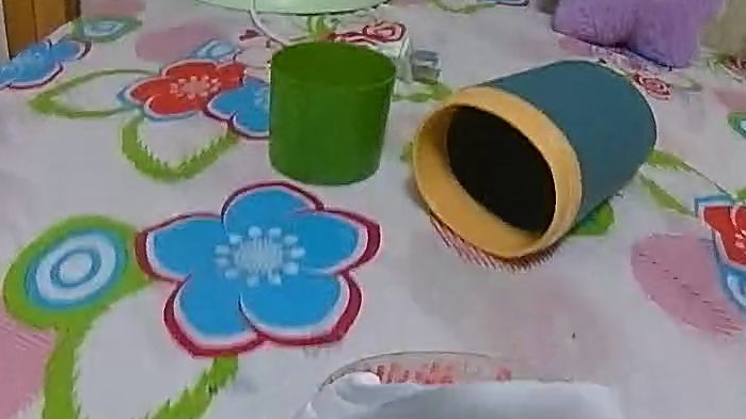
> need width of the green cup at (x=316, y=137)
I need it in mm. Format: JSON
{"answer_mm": 48}
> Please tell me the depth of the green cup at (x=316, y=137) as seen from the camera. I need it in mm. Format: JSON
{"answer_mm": 255}
